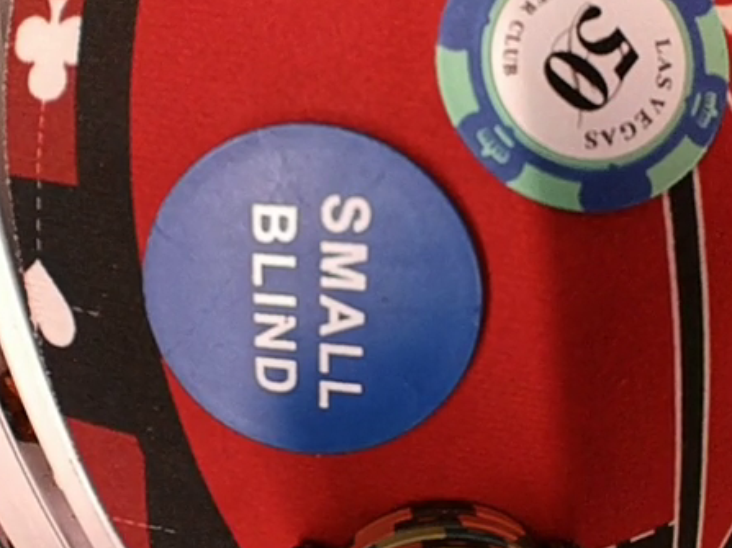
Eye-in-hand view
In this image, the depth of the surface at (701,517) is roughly 3 inches.
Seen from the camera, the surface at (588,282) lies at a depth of 3 inches.
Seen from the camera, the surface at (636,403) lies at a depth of 3 inches.
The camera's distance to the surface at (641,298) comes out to 3 inches.
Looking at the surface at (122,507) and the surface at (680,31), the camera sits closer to the surface at (680,31).
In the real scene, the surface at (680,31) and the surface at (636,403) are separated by 2 inches, point to point.
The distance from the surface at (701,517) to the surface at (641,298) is 2 inches.
